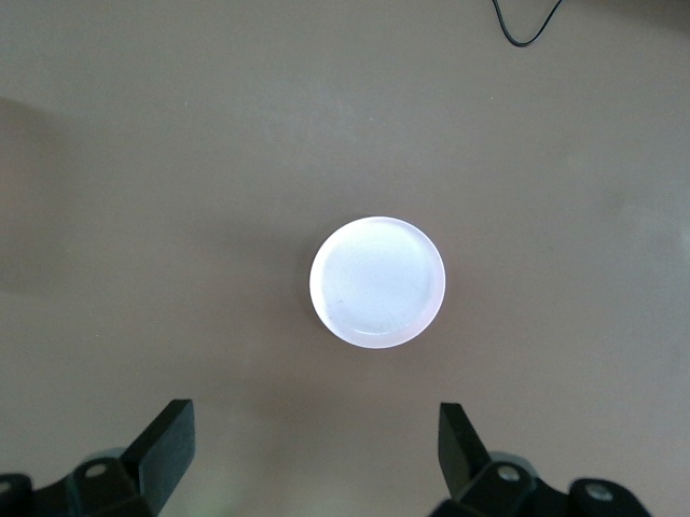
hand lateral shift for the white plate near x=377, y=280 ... right 57 mm
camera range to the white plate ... 584 mm
